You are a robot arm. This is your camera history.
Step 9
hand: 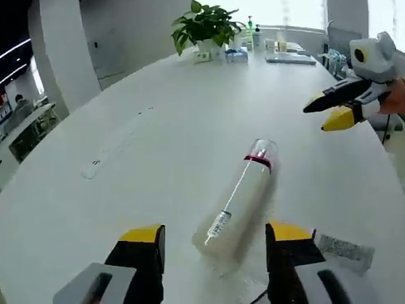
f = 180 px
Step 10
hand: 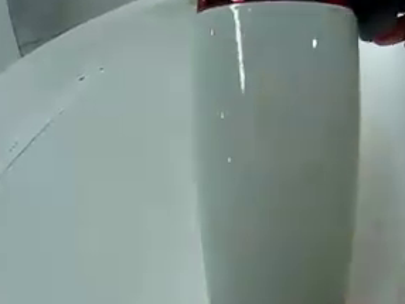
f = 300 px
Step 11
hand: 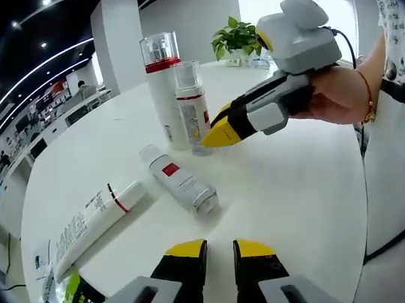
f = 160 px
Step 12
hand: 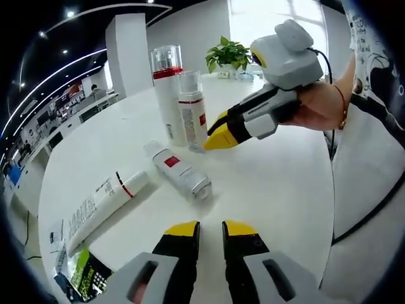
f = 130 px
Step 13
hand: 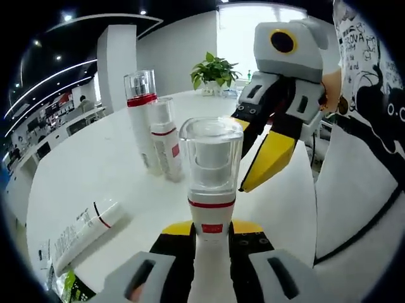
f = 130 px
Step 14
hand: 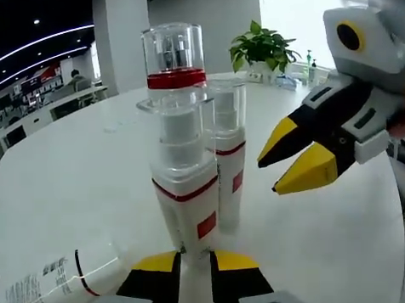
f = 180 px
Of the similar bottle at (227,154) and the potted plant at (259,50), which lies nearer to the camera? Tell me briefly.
The similar bottle is closest.
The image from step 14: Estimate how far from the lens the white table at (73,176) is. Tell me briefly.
Close to 24 cm.
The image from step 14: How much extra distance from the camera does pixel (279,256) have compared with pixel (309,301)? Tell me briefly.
About 4 cm.
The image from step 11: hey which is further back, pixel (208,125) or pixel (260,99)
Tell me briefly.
Pixel (208,125) lies farther out.
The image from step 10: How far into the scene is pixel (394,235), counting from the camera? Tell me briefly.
13 cm, roughly.
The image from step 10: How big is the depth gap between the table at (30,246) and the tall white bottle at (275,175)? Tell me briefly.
12 cm farther.
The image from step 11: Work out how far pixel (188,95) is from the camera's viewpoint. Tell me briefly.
Roughly 16 cm.
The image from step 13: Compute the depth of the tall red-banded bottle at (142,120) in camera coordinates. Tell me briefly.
16 cm from the camera.
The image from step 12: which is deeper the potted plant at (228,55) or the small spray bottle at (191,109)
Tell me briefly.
Farther: the potted plant
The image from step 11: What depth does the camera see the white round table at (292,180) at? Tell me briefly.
Close to 15 cm.
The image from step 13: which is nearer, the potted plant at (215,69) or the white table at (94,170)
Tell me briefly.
The white table, it seems.
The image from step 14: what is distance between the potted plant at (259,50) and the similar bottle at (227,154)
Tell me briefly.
Straight line: 96 cm.
